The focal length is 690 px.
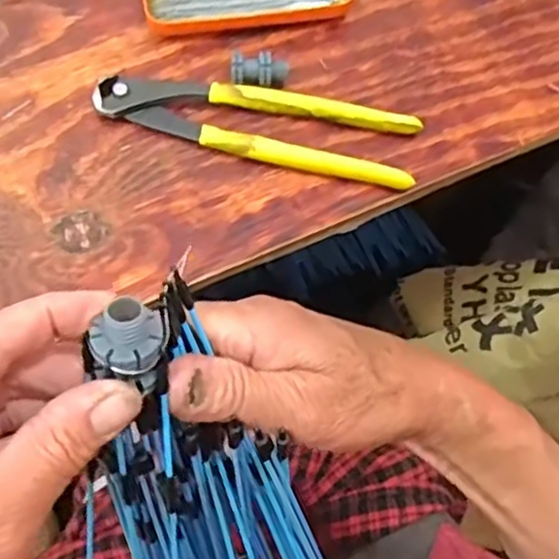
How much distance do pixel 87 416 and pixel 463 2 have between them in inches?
16.32

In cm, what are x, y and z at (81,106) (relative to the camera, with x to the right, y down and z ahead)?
(-12.9, -11.3, 44.2)

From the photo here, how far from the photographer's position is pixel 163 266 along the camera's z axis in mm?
397

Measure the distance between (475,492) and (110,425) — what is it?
0.564 ft

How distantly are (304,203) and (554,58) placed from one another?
216 mm

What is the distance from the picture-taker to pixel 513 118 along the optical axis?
45.7 centimetres

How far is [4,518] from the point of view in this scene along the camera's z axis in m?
0.197

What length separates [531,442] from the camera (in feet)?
0.976

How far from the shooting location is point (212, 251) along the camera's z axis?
1.327 ft

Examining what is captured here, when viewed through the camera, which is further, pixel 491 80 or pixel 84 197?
pixel 491 80

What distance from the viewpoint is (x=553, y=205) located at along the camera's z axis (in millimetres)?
1137

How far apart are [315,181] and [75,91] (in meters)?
0.172

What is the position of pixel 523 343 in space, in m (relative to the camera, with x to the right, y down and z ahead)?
(0.244, 0.064, 0.694)

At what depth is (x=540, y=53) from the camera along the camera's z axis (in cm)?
48.2

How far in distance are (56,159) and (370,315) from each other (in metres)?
0.666

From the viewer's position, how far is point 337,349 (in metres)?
0.272

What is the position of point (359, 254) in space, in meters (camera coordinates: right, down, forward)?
(0.119, -0.037, 1.018)

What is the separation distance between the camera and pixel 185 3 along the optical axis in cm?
47.4

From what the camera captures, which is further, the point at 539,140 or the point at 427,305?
the point at 427,305

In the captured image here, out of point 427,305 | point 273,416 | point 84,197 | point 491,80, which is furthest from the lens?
point 427,305

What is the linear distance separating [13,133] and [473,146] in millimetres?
296

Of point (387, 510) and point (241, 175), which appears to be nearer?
point (241, 175)

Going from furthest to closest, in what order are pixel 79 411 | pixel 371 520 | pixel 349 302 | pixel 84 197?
1. pixel 349 302
2. pixel 371 520
3. pixel 84 197
4. pixel 79 411
